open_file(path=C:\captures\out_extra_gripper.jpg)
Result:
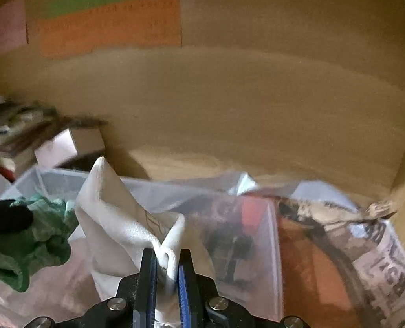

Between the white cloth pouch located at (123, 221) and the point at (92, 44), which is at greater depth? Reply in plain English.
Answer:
I'd go with the point at (92, 44).
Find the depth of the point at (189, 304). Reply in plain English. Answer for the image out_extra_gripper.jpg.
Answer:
0.072 m from the camera.
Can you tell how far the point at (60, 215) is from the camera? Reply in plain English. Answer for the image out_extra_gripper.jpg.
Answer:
0.156 m, roughly.
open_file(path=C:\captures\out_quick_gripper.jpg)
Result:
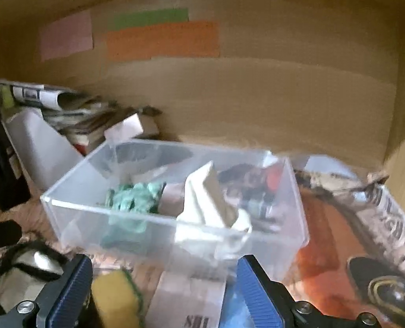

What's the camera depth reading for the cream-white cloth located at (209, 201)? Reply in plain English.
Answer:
It's about 0.220 m away.
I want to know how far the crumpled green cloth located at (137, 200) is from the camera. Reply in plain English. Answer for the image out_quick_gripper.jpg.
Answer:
The crumpled green cloth located at (137, 200) sits about 0.273 m away.
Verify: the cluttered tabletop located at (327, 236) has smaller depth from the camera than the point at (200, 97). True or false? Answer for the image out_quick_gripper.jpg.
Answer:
true
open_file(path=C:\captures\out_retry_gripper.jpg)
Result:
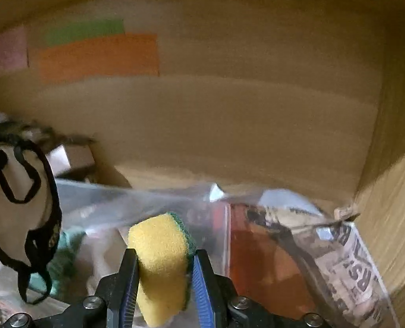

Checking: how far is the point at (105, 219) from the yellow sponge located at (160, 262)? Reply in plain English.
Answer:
~0.213 m
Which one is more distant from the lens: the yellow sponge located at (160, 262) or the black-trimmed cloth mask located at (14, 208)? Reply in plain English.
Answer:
The black-trimmed cloth mask lies farther out.
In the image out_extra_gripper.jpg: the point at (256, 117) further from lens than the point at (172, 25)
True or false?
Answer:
true
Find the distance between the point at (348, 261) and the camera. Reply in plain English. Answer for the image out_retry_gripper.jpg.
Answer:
Estimated at 0.281 m.
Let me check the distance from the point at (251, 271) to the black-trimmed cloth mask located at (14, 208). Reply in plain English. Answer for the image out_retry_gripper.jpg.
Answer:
0.258 m
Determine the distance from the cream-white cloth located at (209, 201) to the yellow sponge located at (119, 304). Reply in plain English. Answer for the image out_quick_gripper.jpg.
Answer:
Approximately 0.123 m.
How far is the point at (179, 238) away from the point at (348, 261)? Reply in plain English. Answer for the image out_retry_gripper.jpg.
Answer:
~0.296 m
